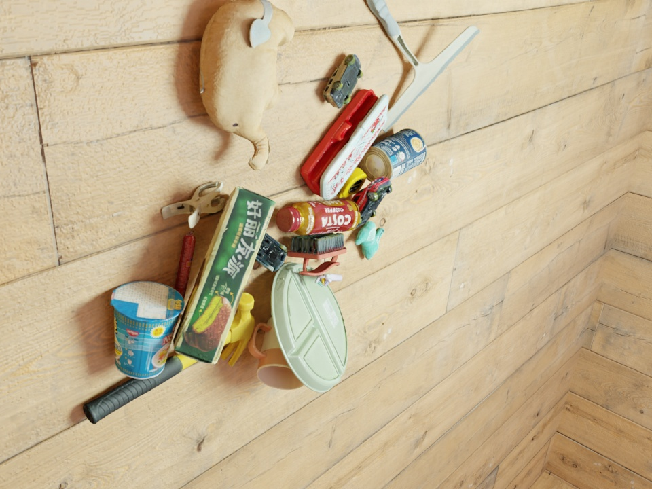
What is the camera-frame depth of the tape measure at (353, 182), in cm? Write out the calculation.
Edge pixels: (360, 167), (338, 198)
Actual span across the line of sight ≈ 6.7 cm
Apparent span = √((360 - 338)² + (198 - 167)²) = 38 px
Focal length ≈ 620 px
Depth = focal length · actual span / apparent span = 620 · 6.7 / 38 = 109.3 cm
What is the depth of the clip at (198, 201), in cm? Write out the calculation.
Edge pixels: (162, 218), (222, 183)
Actual span across the line of sight ≈ 9.8 cm
Apparent span = √((222 - 162)² + (218 - 183)²) = 69 px
Depth = focal length · actual span / apparent span = 620 · 9.8 / 69 = 88.1 cm
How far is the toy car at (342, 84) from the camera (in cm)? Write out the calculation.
Edge pixels: (356, 55), (332, 105)
Actual span across the line of sight ≈ 9.0 cm
Apparent span = √((356 - 332)² + (105 - 55)²) = 55 px
Depth = focal length · actual span / apparent span = 620 · 9.0 / 55 = 101.5 cm
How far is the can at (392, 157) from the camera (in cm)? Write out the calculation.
Edge pixels: (362, 170), (422, 137)
Actual span across the line of sight ≈ 12.6 cm
Apparent span = √((422 - 362)² + (170 - 137)²) = 68 px
Depth = focal length · actual span / apparent span = 620 · 12.6 / 68 = 114.9 cm
